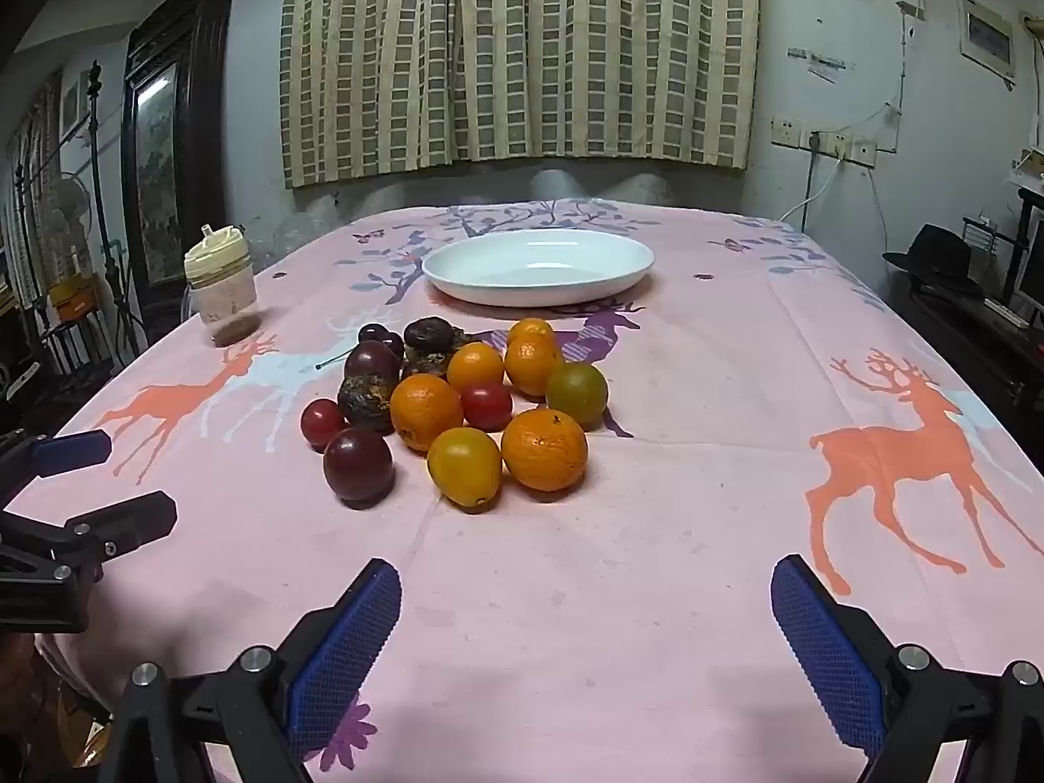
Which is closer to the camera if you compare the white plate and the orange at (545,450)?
orange
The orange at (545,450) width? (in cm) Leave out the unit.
4.2
